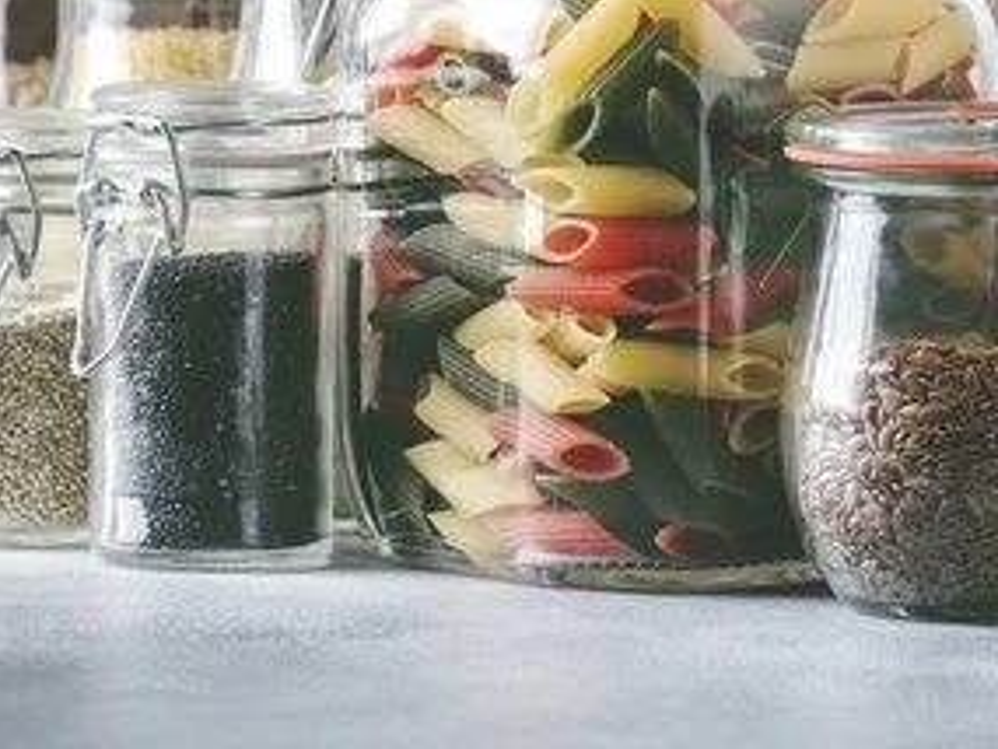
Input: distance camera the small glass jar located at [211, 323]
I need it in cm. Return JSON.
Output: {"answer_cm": 106.0}
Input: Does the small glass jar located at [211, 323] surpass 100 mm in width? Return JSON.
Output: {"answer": false}
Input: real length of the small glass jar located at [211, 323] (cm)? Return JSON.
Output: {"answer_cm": 8.9}
